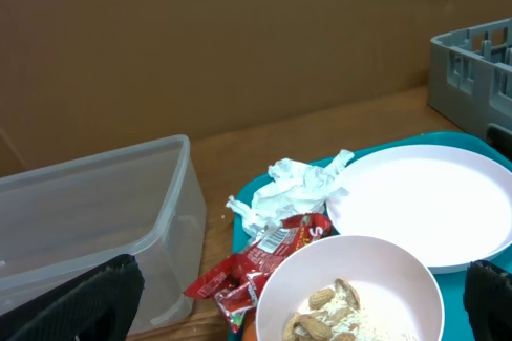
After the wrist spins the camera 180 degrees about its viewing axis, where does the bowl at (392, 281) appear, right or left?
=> left
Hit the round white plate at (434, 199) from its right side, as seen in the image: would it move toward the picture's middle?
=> yes
